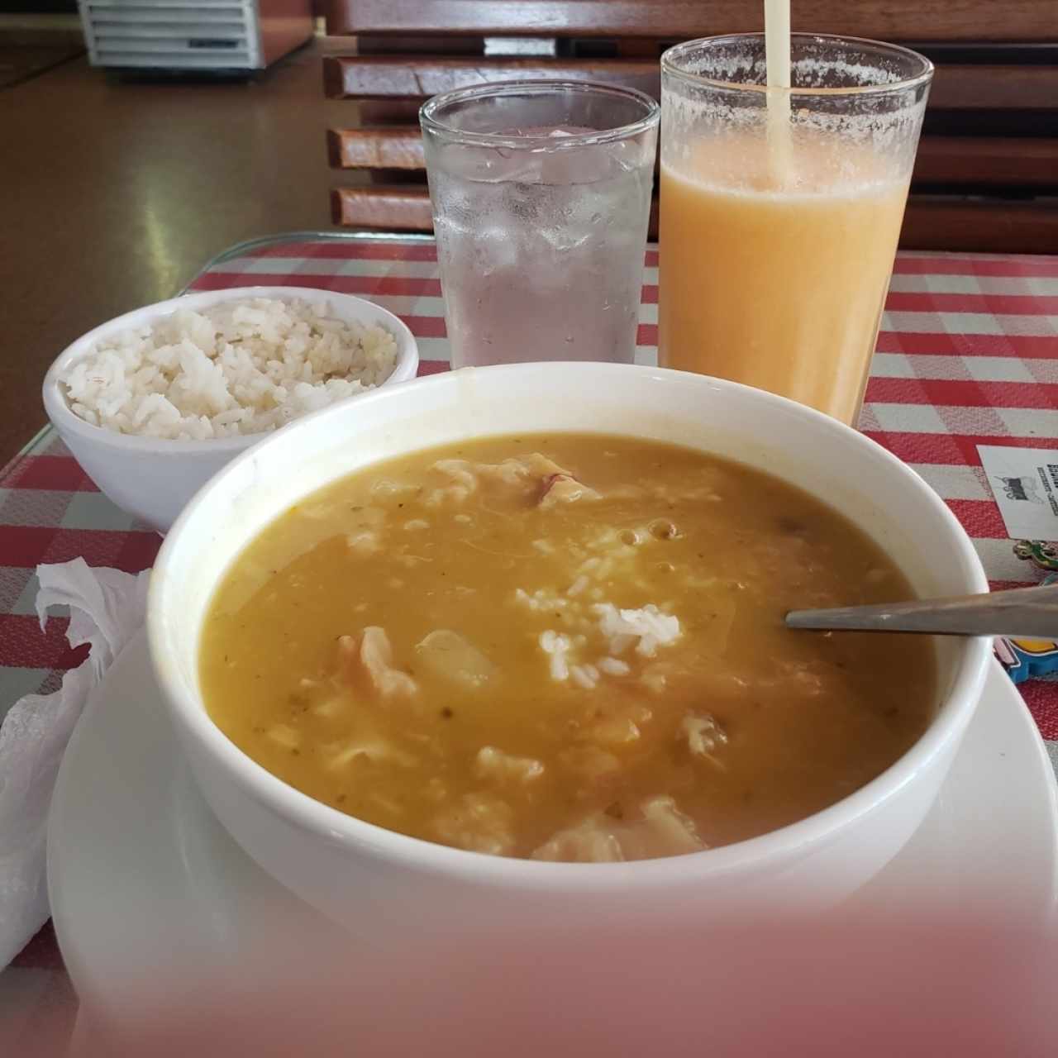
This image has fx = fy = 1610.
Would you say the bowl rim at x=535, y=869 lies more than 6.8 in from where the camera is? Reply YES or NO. YES.
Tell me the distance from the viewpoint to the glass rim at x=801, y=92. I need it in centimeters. About 46.9 cm from the camera.
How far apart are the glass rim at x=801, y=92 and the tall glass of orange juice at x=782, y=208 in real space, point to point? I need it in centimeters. They're about 3.8 cm apart.
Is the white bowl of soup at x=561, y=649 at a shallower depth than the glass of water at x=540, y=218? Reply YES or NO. YES.
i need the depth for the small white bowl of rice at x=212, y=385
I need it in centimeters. Close to 50.4 cm.
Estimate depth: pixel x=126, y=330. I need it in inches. Its depth is about 21.4 in.
